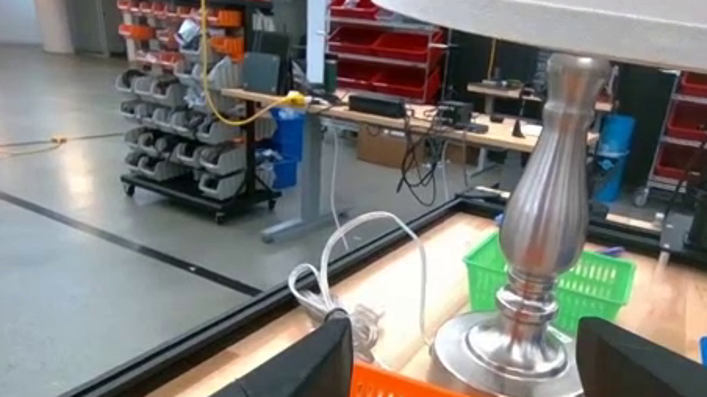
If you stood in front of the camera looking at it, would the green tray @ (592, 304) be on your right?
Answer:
no
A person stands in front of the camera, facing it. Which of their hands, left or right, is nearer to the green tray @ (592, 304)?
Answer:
left
